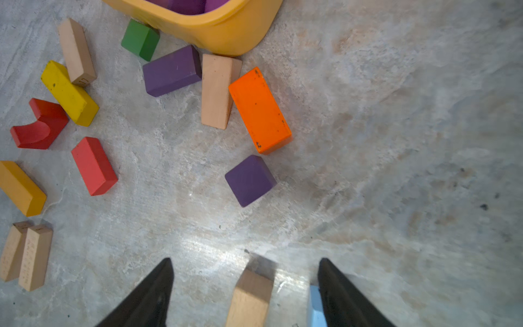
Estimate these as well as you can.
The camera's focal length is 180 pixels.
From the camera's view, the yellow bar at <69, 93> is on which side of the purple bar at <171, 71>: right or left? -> left
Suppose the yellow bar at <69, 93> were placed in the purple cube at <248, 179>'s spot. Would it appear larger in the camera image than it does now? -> yes
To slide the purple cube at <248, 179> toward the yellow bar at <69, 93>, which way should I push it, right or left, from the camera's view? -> left
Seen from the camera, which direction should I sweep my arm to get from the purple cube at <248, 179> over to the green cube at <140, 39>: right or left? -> left
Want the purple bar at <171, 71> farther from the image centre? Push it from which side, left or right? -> right
